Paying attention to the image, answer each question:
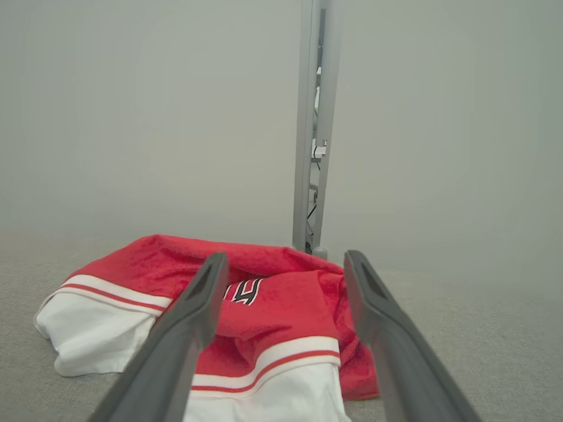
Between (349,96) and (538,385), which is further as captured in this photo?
(349,96)

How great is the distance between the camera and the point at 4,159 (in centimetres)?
73.3

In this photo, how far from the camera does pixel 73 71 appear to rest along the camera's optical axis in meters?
0.639

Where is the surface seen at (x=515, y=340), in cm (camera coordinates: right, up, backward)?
(23.8, -13.2, -27.7)

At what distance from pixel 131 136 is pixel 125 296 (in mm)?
551

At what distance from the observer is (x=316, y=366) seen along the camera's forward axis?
6.66 inches

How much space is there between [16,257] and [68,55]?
472mm

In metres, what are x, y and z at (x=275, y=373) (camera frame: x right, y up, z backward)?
(-0.004, -0.101, -0.173)

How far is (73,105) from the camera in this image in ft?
2.181

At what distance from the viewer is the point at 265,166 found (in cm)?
66.0

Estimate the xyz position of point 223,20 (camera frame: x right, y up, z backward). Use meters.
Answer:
(-0.112, 0.364, -0.575)

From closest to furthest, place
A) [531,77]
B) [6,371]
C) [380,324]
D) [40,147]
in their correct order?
[380,324] → [6,371] → [531,77] → [40,147]

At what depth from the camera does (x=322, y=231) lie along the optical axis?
27.79 inches

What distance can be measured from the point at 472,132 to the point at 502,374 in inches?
19.14

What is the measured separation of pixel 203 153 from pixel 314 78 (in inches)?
11.28

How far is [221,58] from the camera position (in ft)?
1.963

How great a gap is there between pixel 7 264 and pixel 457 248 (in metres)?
0.821

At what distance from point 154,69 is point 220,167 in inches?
9.31

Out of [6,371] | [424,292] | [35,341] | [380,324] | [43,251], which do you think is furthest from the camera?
[43,251]

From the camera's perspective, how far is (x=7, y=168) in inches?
29.20

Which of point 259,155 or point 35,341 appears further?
point 259,155

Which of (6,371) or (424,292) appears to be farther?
(424,292)

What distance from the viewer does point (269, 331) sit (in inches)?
7.45
